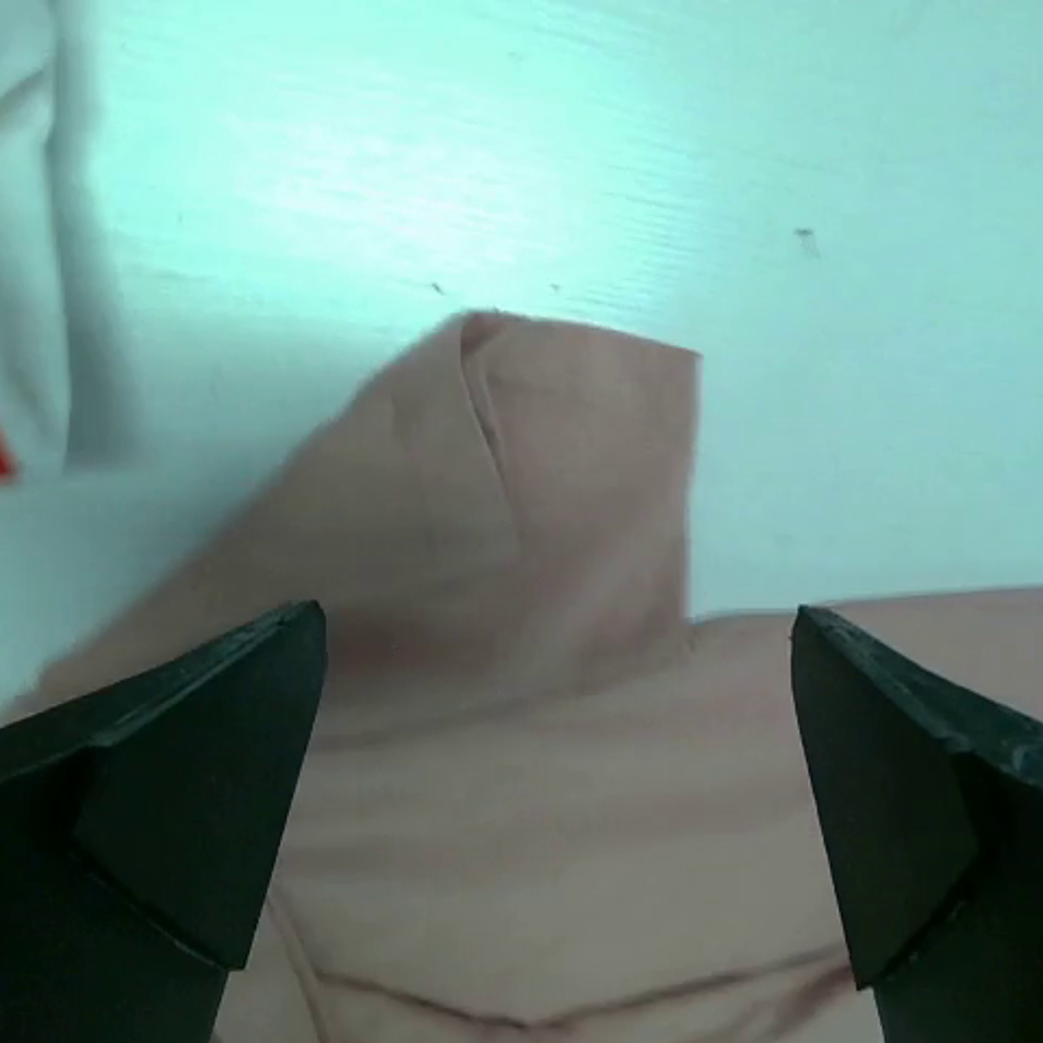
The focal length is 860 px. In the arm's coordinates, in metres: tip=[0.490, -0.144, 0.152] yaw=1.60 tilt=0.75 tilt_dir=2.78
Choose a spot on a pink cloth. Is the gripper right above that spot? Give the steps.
Pink cloth: at (553, 842)
Where the gripper would land: (428, 501)
Gap right in the picture ≈ 0.042 m
Gap up in the picture ≈ -0.132 m
Picture right, in the arm's axes = (cos(yaw), sin(yaw)) = (cos(1.60), sin(1.60)) = (-0.029, 1.000)
Picture up, in the arm's axes = (-sin(yaw), cos(yaw)) = (-1.000, -0.029)
Move = gap right * picture right + gap up * picture up = 0.042 * (-0.029, 1.000) + (-0.132) * (-1.000, -0.029) = (0.131, 0.046) m
Target = tip + move = (0.490, -0.144) + (0.131, 0.046) = (0.621, -0.098) m
Distance to move = sqrt(0.131^2 + 0.046^2) = 0.139 m
Lined up (within 0.02 m)? 0.139 >= 0.02, so no
